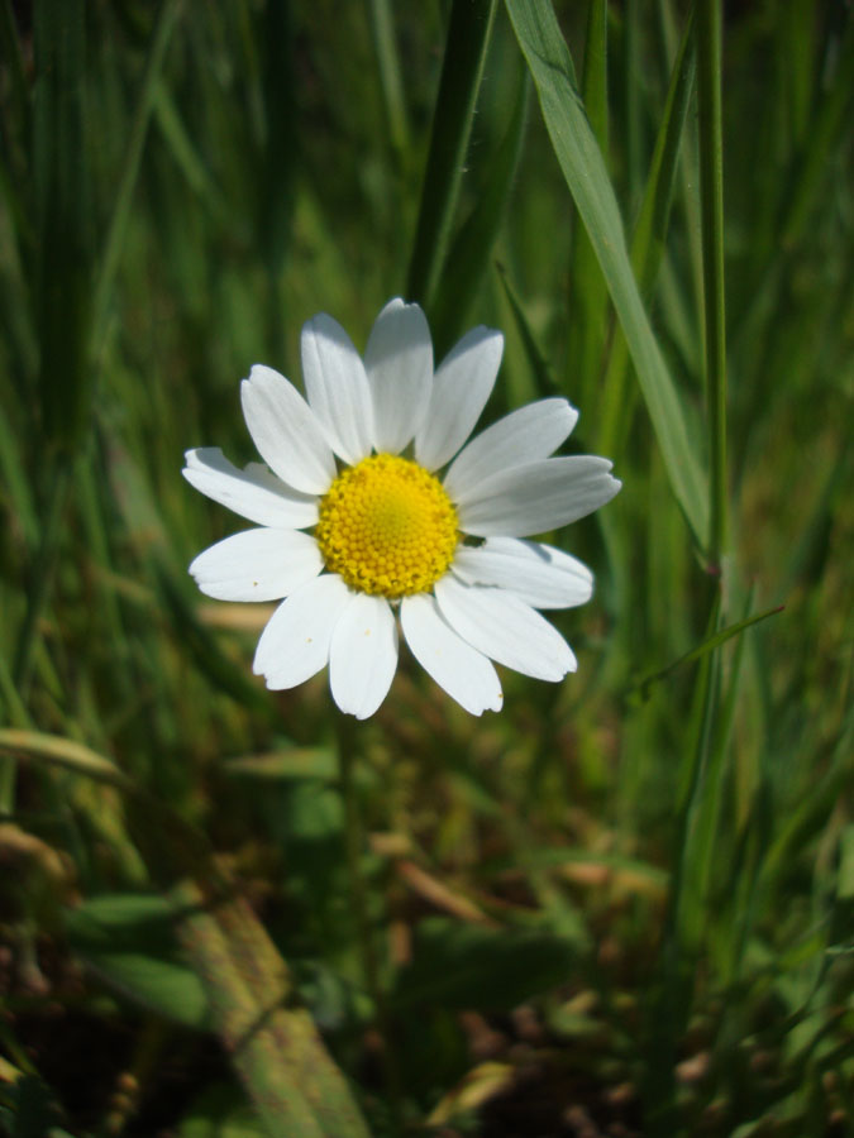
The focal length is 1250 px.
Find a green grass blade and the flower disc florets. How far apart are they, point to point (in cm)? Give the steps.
Green grass blade: pixel (478, 230), depth ≈ 10.0 cm
Flower disc florets: pixel (387, 527), depth ≈ 9.7 cm
Difference in the image plane ≈ 2.5 cm
Depth difference = 10.0 - 9.7 = 0.3 cm
Straight-line distance = sqrt(difference in the image plane^2 + depth difference^2) = sqrt(2.5^2 + 0.3^2) = 2.5 cm
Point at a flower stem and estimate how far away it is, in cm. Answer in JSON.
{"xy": [362, 905], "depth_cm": 11.3}
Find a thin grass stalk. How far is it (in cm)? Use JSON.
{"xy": [677, 923], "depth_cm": 10.5}
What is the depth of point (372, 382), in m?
0.100
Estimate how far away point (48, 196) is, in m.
0.100
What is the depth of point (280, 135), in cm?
11.4
